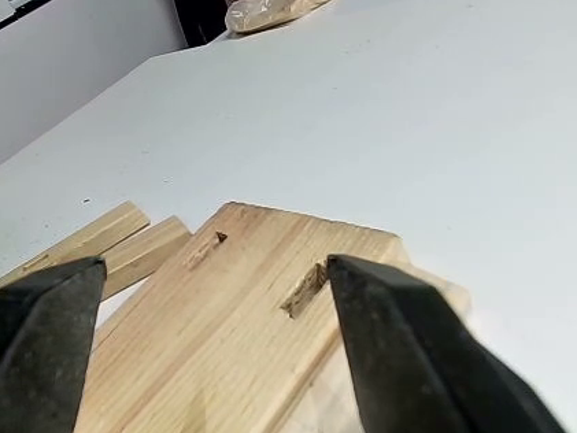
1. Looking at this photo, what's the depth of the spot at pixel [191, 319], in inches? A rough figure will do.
8 inches
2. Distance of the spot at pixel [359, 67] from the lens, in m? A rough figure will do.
0.43 metres
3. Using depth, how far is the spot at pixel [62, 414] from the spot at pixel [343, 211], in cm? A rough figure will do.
22 centimetres
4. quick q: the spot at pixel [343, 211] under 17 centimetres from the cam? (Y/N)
N
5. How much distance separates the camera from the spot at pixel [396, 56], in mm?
412 millimetres
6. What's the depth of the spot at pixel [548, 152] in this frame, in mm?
246 millimetres
